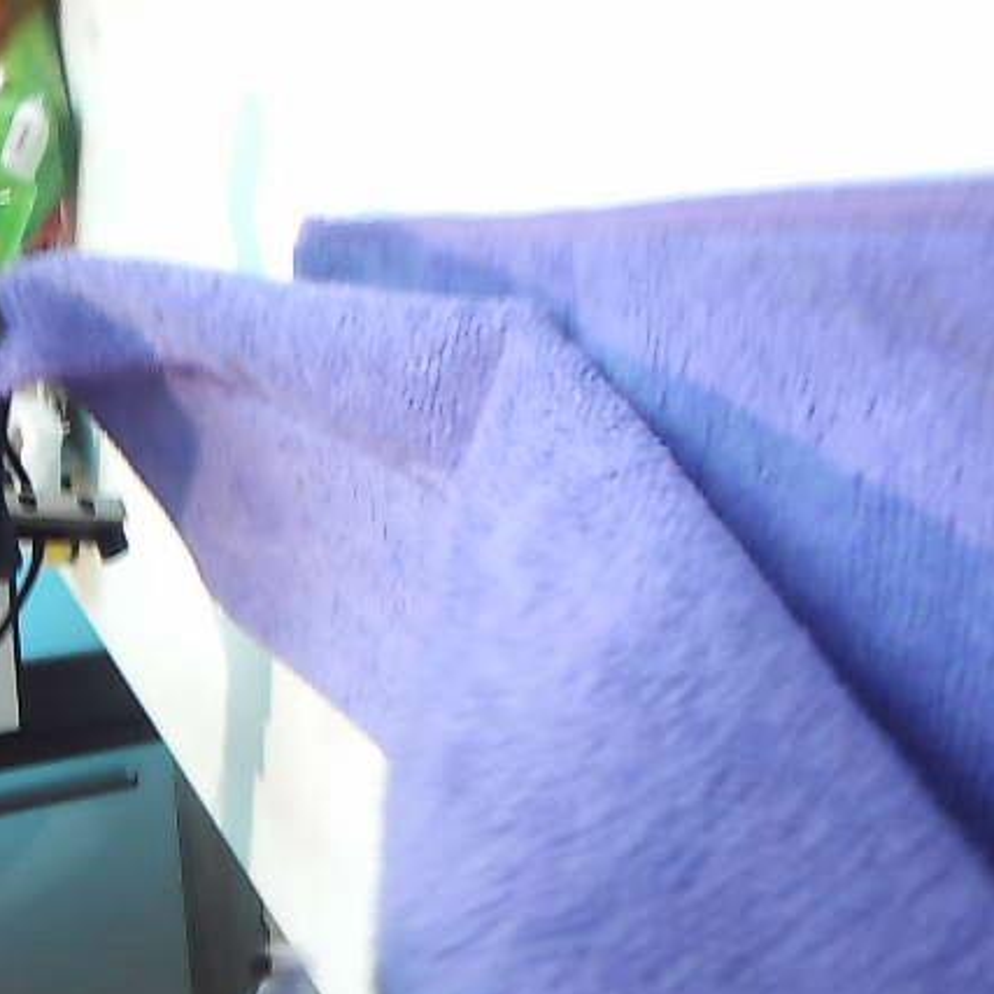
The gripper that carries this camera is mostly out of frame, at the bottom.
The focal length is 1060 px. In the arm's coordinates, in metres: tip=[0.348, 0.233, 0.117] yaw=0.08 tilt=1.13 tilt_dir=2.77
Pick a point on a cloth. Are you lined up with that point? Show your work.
Cloth: at (783, 697)
Where the gripper would land if lowered straight down: (705, 894)
Error right in the image: about -0.014 m, ignoring height (the point only appears right of the landing spot because of the viewpoint)
Error up in the image: about 0.015 m
Image right, in the arm's axes = (cos(yaw), sin(yaw)) = (cos(0.08), sin(0.08)) = (0.997, 0.080)
Image up, in the arm's axes = (-sin(yaw), cos(yaw)) = (-0.080, 0.997)
Move = error right * image right + error up * image up = -0.014 * (0.997, 0.080) + 0.015 * (-0.080, 0.997) = (-0.015, 0.014) m
New position = tip + move = (0.348, 0.233) + (-0.015, 0.014) = (0.333, 0.247) m
Distance to move = sqrt((-0.015)^2 + 0.014^2) = 0.021 m
Lined up (within 0.02 m)? 0.021 >= 0.02, so no
